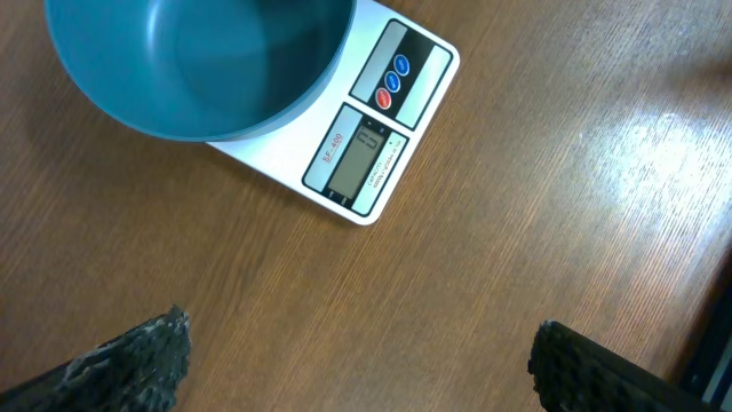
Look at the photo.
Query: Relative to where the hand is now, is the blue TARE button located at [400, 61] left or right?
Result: right
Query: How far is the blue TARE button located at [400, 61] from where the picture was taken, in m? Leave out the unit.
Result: 0.277
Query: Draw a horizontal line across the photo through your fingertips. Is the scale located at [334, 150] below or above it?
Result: above
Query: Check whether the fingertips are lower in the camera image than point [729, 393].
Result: no
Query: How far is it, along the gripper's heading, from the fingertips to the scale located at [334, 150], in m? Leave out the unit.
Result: 0.191
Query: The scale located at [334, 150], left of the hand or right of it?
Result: left
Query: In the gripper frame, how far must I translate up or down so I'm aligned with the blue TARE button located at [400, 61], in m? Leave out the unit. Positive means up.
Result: 0.048
